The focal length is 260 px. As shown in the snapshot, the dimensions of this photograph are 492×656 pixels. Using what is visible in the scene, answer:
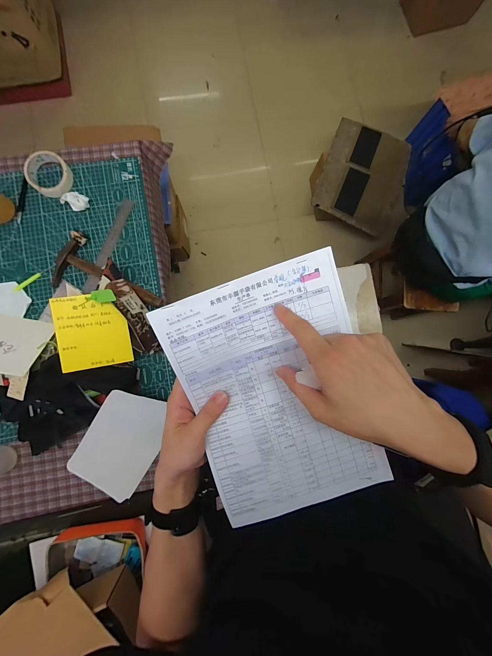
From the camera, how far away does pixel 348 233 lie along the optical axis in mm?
1388

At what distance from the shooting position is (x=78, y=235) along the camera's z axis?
0.58 m

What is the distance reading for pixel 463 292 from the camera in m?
0.85

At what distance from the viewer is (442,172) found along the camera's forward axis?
1.19 m

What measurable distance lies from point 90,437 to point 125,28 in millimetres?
2146

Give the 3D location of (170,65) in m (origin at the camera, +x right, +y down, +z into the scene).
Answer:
(-0.419, -1.462, 1.456)

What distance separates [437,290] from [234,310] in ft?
3.05

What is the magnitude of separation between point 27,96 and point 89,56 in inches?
15.69

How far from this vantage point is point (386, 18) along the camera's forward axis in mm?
1531

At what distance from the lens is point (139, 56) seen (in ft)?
4.77

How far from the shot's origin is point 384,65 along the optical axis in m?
1.49

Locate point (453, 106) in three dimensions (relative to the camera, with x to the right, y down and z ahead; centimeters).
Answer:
(83.1, -88.8, 104.7)

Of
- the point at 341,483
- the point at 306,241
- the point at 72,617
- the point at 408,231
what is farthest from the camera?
the point at 306,241

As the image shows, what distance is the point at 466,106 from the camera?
1022 millimetres

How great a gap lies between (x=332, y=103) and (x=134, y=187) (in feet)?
4.90

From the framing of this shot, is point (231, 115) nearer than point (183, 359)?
No

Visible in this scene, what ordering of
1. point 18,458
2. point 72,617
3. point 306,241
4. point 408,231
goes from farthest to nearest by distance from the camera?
point 306,241
point 408,231
point 18,458
point 72,617

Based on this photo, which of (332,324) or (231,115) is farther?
(231,115)

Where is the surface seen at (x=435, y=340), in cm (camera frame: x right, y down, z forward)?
(101.8, 7.0, 140.7)

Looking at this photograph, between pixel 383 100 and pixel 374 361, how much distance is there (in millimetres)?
1919

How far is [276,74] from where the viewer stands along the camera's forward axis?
1.51 m

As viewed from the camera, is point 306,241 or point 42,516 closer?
point 42,516

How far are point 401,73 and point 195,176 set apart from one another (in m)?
1.30
